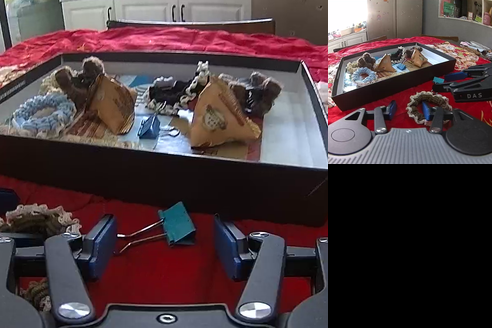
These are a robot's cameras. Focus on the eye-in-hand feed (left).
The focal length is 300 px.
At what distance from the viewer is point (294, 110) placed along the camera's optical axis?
28.5cm

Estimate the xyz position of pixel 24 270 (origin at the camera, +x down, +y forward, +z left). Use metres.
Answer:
(0.034, 0.085, 0.043)

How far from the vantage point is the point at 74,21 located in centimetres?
198.7

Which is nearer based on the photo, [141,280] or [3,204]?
[141,280]

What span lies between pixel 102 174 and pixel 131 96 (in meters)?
0.107

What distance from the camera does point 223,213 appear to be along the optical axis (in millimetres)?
184

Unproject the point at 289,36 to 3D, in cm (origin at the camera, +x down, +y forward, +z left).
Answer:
(-56.7, 121.8, -56.4)

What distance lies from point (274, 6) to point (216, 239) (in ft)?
4.444

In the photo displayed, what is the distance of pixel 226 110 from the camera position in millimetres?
227

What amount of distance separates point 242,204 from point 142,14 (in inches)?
73.80

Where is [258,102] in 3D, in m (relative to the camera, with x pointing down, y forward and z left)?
(-0.054, 0.264, -0.085)

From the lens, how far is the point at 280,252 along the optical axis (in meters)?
0.085

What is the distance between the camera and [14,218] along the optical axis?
0.165 m

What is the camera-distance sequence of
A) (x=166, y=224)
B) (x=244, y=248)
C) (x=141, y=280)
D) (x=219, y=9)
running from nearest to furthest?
(x=244, y=248) < (x=141, y=280) < (x=166, y=224) < (x=219, y=9)

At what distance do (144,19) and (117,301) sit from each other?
75.73 inches

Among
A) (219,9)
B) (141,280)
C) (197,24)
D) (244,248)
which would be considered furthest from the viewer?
(219,9)

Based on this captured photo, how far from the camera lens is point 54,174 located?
211mm

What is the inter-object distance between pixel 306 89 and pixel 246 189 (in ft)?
0.569

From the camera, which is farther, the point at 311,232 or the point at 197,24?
the point at 197,24

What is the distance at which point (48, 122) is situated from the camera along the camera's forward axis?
10.24 inches

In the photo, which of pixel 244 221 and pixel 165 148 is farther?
pixel 165 148

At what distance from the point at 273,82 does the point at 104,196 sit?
0.572 ft

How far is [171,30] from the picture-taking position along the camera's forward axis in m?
0.577
